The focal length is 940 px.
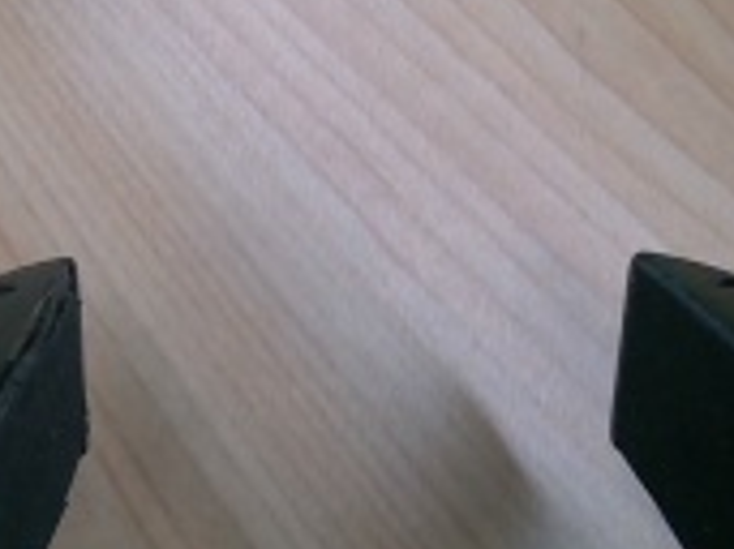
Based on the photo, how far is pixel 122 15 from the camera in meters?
0.126

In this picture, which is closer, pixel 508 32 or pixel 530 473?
pixel 530 473

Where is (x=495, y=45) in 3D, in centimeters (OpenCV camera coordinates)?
(1.8, -3.4, 13.8)

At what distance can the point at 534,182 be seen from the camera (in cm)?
13.2

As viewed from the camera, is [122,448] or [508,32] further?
[508,32]

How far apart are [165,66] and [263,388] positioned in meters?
0.046

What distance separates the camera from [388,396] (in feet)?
0.383

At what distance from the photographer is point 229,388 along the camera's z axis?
11.3cm

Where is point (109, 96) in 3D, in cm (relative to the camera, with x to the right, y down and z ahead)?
(-3.4, -2.4, 12.1)

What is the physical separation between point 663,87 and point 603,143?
0.048 ft

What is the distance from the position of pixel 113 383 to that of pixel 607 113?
8.0cm

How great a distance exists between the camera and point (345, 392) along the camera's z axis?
0.380 feet

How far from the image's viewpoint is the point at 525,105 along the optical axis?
0.136 m

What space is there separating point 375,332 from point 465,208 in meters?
0.022

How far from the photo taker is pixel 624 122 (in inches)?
5.44

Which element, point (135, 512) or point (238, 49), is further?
point (238, 49)

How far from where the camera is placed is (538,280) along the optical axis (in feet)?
0.416

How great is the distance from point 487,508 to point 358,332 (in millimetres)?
26

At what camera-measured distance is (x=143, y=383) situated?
110mm

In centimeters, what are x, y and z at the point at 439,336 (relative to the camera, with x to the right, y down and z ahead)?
(0.9, 0.8, 12.1)
